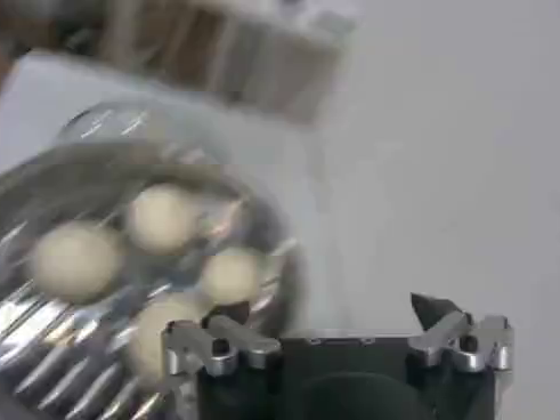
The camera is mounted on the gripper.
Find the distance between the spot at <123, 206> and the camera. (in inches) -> approx. 18.0 in
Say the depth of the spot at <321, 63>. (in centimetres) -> approx. 93.6 cm
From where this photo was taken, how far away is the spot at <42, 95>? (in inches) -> approx. 28.6 in
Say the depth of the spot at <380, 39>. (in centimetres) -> approx. 68.6 cm
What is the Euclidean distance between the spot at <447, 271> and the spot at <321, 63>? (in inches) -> approx. 26.4 in
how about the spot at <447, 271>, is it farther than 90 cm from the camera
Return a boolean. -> false
